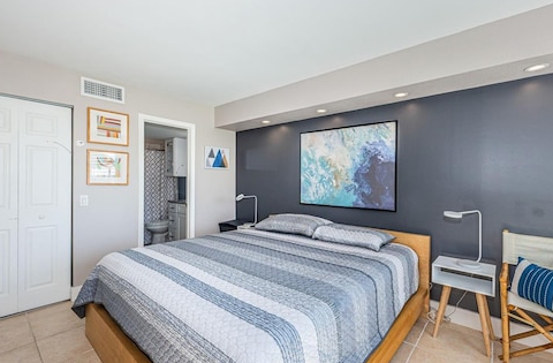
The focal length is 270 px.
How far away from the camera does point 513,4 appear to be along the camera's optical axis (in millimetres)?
1680

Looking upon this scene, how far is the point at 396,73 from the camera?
7.77 ft

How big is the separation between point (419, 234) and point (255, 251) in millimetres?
1666

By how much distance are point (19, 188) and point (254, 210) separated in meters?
2.66

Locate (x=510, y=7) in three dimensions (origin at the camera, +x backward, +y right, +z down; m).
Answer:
(-1.71, 1.59, -1.17)

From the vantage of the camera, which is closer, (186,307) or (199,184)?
(186,307)

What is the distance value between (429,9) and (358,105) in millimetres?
1212

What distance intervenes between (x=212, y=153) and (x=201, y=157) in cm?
20

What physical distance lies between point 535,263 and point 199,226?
3.85 m

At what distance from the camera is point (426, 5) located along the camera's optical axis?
5.75ft

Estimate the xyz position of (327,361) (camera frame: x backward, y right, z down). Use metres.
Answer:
(-1.29, 0.26, 0.88)

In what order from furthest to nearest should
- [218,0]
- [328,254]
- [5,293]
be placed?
1. [5,293]
2. [328,254]
3. [218,0]

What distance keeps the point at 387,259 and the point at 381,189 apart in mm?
954

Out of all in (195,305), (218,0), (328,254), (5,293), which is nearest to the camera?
(195,305)

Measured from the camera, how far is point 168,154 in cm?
511

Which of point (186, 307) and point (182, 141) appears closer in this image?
point (186, 307)

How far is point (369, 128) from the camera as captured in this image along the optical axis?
2979mm

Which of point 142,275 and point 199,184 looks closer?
point 142,275

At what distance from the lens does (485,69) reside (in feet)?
6.34

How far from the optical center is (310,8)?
1864 mm

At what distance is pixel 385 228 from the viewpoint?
2905mm

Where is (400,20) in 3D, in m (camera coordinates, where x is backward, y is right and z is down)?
(-1.93, 0.92, -1.18)

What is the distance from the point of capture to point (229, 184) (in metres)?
4.60
